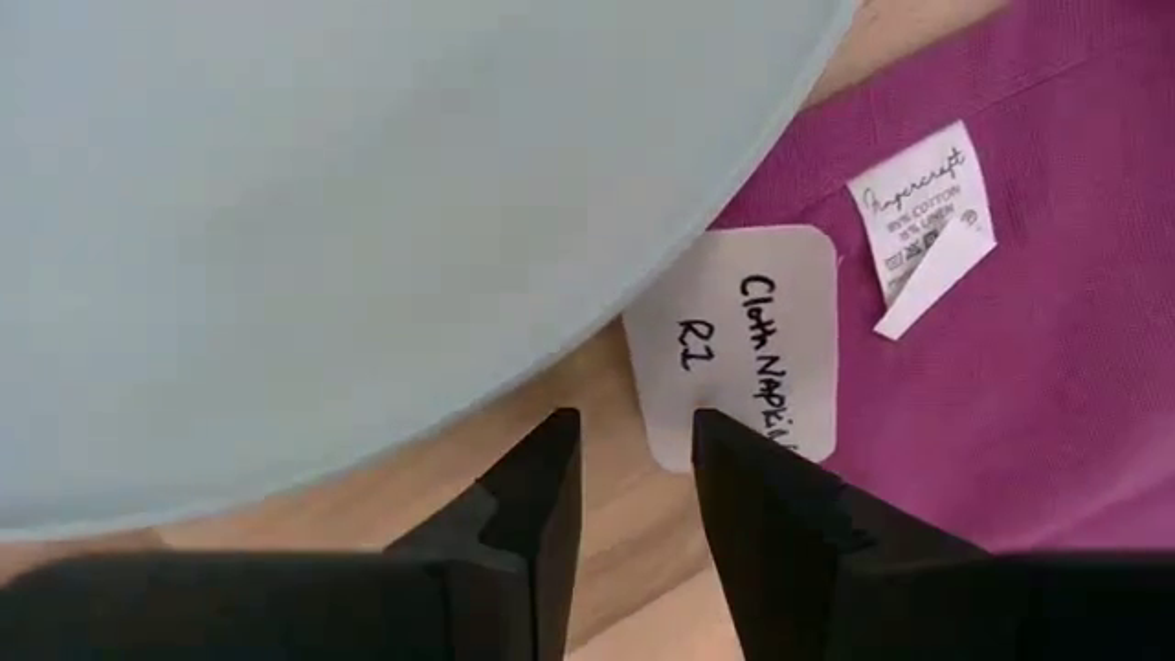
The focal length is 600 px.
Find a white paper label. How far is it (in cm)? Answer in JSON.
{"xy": [729, 344], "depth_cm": 11.0}
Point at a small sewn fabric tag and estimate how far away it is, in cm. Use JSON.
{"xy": [922, 219], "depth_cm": 10.9}
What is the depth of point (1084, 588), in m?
0.035
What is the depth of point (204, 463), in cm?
8.7
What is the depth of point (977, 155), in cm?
10.8
